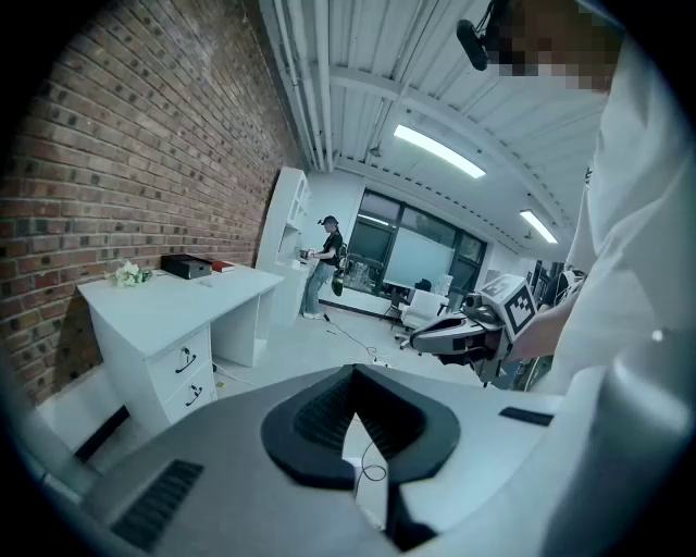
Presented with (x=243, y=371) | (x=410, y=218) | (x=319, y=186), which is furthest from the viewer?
(x=410, y=218)

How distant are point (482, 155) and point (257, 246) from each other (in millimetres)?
3118

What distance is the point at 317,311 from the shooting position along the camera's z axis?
2482 mm

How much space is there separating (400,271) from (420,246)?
2.478ft

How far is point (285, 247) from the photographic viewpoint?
242.6 centimetres

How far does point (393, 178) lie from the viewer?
2913mm

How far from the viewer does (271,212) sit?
173.8 cm

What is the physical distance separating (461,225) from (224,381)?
4.853m

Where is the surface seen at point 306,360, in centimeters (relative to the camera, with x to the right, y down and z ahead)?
(-42.8, 76.6, 148.5)

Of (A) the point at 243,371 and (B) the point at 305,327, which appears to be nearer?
(A) the point at 243,371

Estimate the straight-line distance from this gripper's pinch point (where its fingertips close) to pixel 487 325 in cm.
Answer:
19.8

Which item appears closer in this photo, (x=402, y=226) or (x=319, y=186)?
(x=319, y=186)

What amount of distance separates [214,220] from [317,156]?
214.1cm

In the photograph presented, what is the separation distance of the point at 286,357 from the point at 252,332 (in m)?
0.506

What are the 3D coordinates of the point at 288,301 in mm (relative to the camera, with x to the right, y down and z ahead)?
(-752, 243, 1936)

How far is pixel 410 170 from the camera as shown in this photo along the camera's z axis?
2.601 m

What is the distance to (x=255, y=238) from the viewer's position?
175.7cm

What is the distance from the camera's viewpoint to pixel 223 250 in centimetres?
123.6

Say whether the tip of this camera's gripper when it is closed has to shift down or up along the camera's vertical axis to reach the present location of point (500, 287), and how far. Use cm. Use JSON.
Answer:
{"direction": "up", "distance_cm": 4.5}

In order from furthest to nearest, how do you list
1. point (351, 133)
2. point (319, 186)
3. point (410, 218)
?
point (410, 218) > point (319, 186) > point (351, 133)

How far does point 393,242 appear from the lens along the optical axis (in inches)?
136.59

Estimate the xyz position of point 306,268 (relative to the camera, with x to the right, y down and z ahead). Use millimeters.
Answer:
(-586, -187, 2143)

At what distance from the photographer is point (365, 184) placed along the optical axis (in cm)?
301.7

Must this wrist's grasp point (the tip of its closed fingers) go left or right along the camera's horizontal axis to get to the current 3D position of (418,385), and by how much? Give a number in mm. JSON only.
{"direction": "right", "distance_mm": 28}

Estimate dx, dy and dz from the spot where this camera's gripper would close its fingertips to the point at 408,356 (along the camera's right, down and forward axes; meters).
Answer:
(0.805, 0.983, 2.002)

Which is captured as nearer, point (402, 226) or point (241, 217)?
point (241, 217)

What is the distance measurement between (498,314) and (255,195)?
1978 mm
